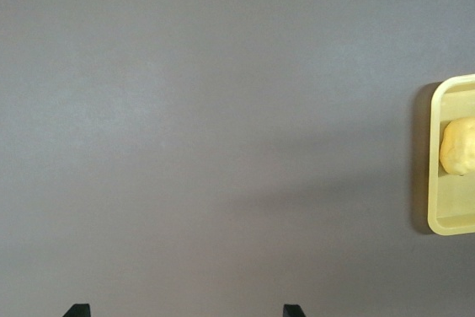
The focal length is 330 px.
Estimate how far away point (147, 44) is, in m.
0.513
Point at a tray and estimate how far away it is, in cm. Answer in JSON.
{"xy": [441, 220], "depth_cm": 57.4}
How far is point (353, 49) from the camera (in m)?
0.514
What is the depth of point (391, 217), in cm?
57.4
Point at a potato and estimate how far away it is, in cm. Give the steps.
Pixel: (459, 146)
Edge pixels: (456, 120), (456, 174)
Span in the image = 174 − 120 = 54 px
Actual span ≈ 8.9 cm
Distance = focal length × actual span ÷ span in the image = 330 × 8.9 ÷ 54 = 54.4 cm
